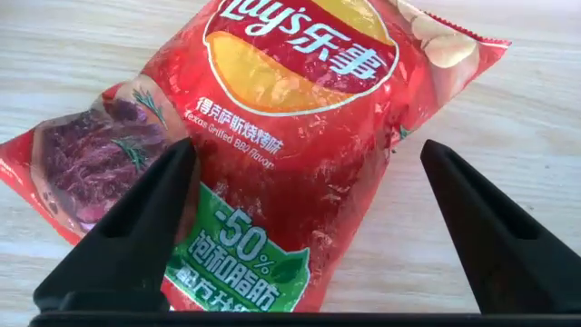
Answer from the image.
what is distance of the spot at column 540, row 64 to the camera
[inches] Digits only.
9.5
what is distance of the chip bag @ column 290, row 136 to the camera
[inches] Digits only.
4.2
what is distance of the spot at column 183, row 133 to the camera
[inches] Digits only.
4.6
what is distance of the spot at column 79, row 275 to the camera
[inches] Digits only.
2.6
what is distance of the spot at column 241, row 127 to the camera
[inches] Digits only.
4.4
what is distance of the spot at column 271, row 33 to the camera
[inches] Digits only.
4.7
